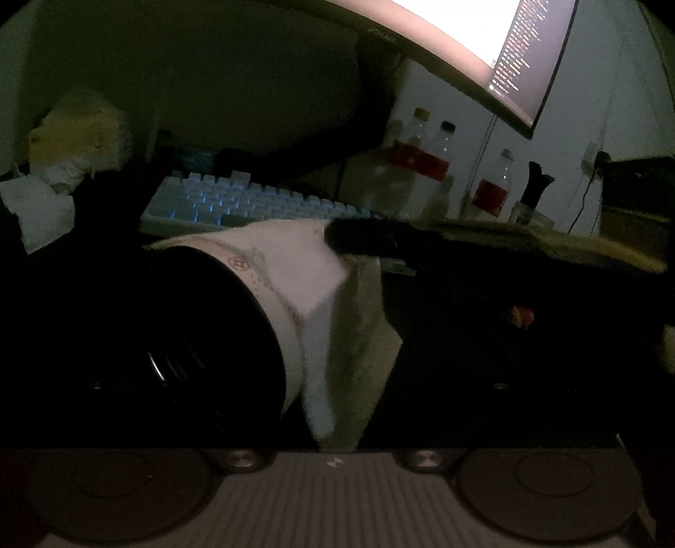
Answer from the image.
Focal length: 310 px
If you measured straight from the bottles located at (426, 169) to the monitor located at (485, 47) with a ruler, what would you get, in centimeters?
31.1cm or so.
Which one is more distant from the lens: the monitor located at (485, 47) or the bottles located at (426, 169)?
The farther one is the bottles.
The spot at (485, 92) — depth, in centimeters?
Somewhere near 33.4cm.
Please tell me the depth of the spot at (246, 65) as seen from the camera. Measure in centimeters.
The camera is 44.0cm from the spot at (246, 65).
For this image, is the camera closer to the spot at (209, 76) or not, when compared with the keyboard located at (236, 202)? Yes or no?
no
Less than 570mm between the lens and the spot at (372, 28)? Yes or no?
yes
